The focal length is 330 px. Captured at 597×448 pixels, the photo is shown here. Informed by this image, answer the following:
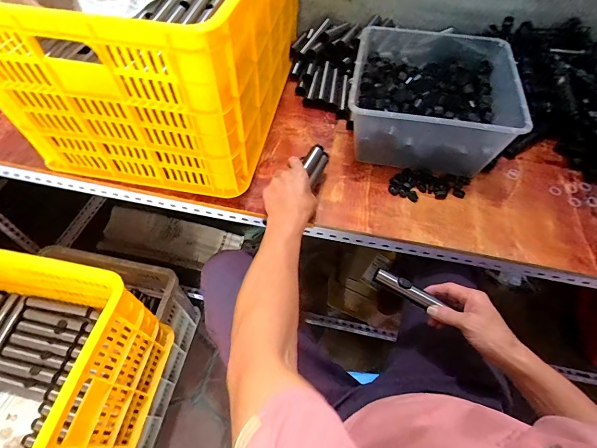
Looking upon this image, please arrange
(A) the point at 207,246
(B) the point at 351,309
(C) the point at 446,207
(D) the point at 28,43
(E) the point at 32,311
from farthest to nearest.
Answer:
(A) the point at 207,246, (B) the point at 351,309, (E) the point at 32,311, (C) the point at 446,207, (D) the point at 28,43

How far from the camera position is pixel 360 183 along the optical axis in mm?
654

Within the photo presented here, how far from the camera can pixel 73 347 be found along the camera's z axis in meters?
0.698

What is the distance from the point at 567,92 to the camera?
657 millimetres

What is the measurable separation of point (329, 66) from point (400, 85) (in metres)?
0.200

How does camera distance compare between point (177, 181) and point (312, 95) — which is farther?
point (312, 95)

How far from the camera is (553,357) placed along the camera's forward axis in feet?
3.369

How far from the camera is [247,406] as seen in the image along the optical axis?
29.2cm

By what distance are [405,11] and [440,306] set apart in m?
0.802

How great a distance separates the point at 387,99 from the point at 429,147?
148 mm

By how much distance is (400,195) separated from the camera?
632 mm

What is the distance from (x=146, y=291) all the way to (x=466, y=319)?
0.920 m

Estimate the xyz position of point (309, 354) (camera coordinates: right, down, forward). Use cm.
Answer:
(2.0, 22.7, 57.6)

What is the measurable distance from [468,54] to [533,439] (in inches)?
27.67

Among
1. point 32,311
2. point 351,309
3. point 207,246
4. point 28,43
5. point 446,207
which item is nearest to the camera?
point 28,43

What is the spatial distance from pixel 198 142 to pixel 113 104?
0.131 m

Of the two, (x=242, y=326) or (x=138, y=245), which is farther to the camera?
(x=138, y=245)

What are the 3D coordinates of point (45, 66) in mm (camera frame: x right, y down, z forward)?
(-345, -216, 453)

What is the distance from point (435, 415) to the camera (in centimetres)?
35.4

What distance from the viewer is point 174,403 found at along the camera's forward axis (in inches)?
40.53

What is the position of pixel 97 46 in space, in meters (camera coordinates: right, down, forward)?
(-0.248, -0.218, 0.408)

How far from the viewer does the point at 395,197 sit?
0.631 meters

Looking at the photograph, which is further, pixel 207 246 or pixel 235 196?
pixel 207 246
